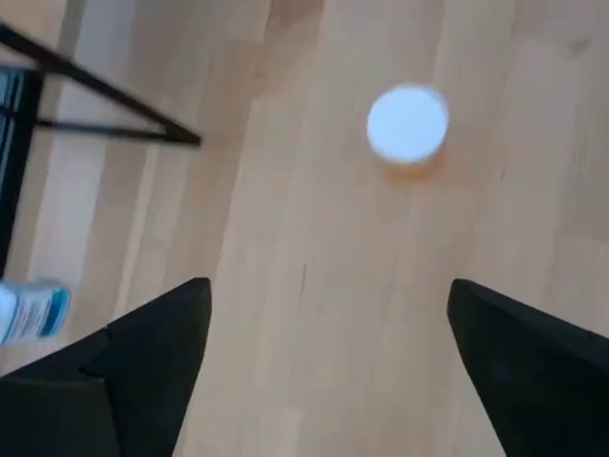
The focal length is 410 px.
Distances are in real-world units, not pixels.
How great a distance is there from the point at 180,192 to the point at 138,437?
0.999 feet

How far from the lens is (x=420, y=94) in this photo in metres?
0.239

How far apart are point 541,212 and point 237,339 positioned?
0.238 metres

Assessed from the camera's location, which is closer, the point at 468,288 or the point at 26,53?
the point at 468,288

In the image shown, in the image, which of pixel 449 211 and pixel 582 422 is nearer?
pixel 582 422

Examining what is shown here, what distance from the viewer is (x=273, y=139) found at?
1.096ft

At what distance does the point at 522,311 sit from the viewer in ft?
0.273

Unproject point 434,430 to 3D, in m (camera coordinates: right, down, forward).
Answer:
(0.089, 0.139, 0.281)

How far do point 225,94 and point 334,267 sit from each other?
17.4cm

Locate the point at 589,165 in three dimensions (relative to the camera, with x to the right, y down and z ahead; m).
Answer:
(0.183, -0.040, 0.268)

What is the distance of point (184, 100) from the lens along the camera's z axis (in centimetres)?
36.2

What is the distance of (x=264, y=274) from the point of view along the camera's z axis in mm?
326

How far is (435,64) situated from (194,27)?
8.39 inches

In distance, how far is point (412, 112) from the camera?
239 millimetres

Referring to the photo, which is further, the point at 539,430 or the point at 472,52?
the point at 472,52

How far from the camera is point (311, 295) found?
1.030ft

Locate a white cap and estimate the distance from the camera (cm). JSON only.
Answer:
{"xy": [407, 125], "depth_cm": 23.9}

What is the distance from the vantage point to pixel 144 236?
0.363 metres
